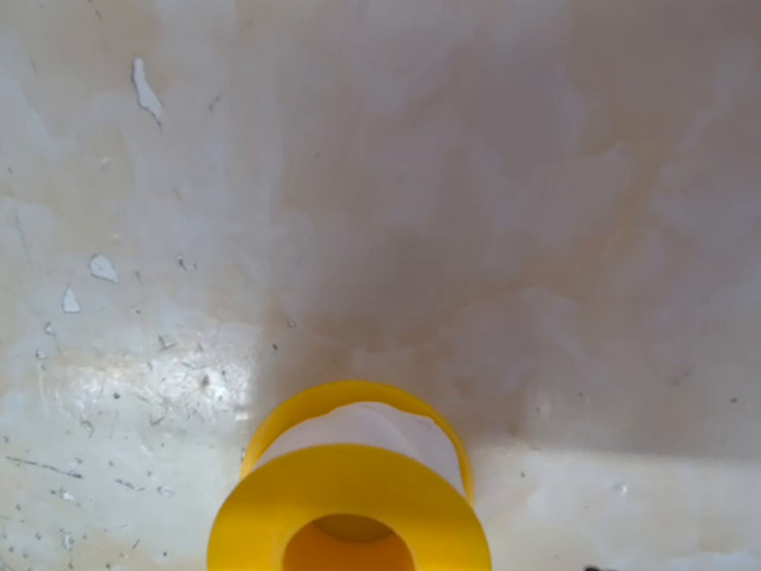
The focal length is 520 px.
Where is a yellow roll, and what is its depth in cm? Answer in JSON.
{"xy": [351, 556], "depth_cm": 11.9}
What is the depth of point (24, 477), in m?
0.132
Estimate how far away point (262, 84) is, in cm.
10.2
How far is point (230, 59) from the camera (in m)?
0.101
